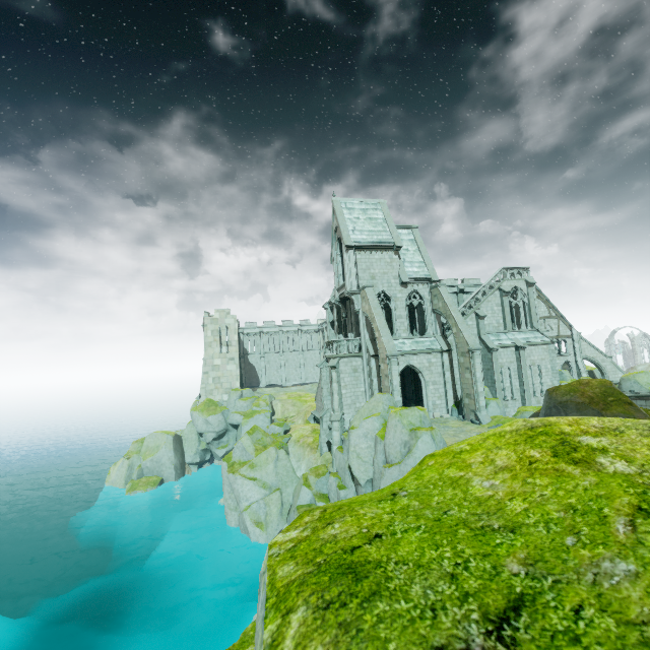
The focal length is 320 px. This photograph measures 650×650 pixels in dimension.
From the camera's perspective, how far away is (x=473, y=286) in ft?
115

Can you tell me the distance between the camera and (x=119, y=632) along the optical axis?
20203 millimetres

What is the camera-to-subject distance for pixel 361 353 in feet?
93.3

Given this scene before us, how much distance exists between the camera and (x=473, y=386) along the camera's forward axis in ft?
82.1

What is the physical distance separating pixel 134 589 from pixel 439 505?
111ft

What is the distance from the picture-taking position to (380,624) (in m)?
0.72

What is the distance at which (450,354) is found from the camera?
3019 centimetres

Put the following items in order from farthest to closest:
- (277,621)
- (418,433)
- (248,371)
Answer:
(248,371)
(418,433)
(277,621)

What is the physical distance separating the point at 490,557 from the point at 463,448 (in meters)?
0.67

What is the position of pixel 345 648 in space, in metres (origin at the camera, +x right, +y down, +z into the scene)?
(0.04, 0.68, 0.68)

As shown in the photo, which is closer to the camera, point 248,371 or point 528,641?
point 528,641

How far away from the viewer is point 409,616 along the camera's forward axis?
73 cm

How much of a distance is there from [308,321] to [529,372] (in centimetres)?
4394

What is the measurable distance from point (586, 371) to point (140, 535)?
51.6 meters

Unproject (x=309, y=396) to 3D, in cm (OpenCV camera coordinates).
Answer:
(-252, 1145, 5197)

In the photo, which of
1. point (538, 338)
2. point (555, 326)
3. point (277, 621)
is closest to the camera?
point (277, 621)

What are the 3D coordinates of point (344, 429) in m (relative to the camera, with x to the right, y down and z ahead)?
(1.67, 8.77, 27.39)

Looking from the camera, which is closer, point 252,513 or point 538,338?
point 252,513

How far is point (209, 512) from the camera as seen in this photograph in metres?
31.3

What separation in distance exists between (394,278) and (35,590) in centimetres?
4119

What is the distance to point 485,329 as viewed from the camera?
32.2 meters

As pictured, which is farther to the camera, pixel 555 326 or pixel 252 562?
pixel 555 326

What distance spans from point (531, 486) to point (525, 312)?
38.6 metres
